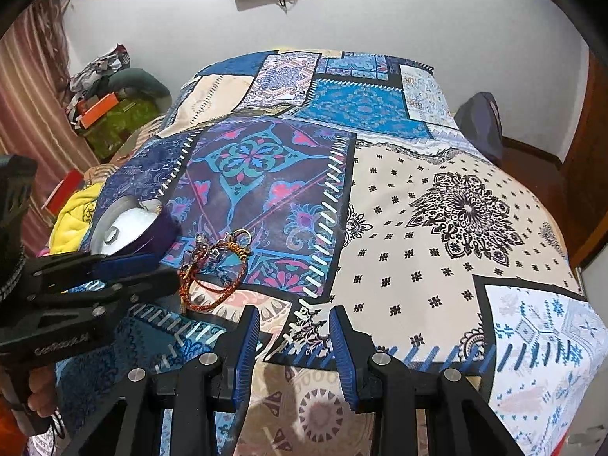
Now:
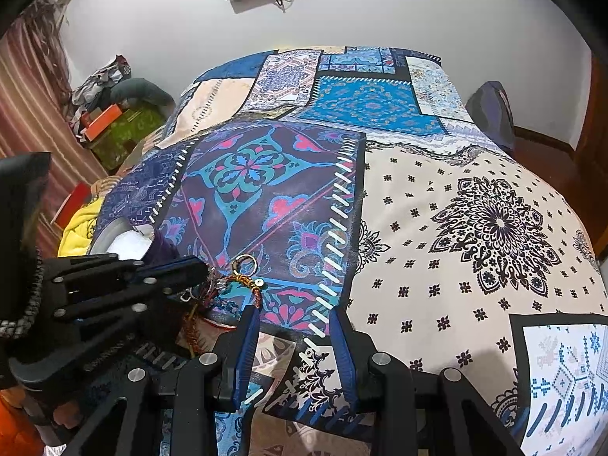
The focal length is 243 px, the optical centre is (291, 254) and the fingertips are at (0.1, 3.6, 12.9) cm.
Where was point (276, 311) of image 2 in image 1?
[275, 277]
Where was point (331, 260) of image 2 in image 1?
[322, 236]
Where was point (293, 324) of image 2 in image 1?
[289, 287]
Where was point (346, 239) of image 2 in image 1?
[336, 219]
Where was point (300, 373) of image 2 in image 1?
[296, 327]
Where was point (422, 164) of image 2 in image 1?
[404, 161]
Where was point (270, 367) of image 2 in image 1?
[269, 324]
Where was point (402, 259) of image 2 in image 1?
[383, 234]
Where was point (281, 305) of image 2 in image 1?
[279, 272]
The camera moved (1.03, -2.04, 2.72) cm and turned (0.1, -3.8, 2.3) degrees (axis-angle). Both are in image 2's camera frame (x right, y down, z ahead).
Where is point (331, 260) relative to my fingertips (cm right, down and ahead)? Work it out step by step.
Match in image 1: (322, 236)
Lens distortion: small
Without the rotation = (322, 236) rotated by (-0.1, 3.8, -2.3) degrees = (338, 235)
Parallax in y = 235 − 260 = -25 px
Pixels from centre = 235 − 254 = -19 px
Depth = (focal length × move down − pixels from centre × move ahead) ÷ parallax = (243 × (-2.04) − (-19) × 2.72) ÷ (-25) = (-495.72 − (-51.68)) ÷ (-25) = -444.04 ÷ (-25) = 17.8 cm
Right of the camera = (x − centre x) × depth ÷ focal length = (331 − 291) × 17.8 ÷ 243 = 2.9 cm
Down from the camera = (y − centre y) × depth ÷ focal length = (260 − 254) × 17.8 ÷ 243 = 0.4 cm
Offset = (right, down, depth) − fingertips = (2.9, 0.4, 17.8) − (0.1, 3.6, 12.9) = (2.8, -3.2, 4.9) cm
Would the fingertips close on that exact spot? no
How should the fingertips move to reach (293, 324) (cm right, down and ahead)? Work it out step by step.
Match in image 1: (289, 287)
Lens distortion: small
Without the rotation = (289, 287) rotated by (-0.1, 3.8, -2.3) degrees = (306, 287)
Parallax in y = 287 − 324 = -37 px
Pixels from centre = 287 − 254 = 33 px
Depth = (focal length × move down − pixels from centre × move ahead) ÷ parallax = (243 × (-2.04) − 33 × 2.72) ÷ (-37) = (-495.72 − 89.76) ÷ (-37) = -585.48 ÷ (-37) = 15.8 cm
Right of the camera ≈ 0.2 cm
Down from the camera ≈ 4.7 cm
Offset = (right, down, depth) − fingertips = (0.2, 4.7, 15.8) − (0.1, 3.6, 12.9) = (0.1, 1.1, 2.9) cm
Would the fingertips close on that exact spot? no
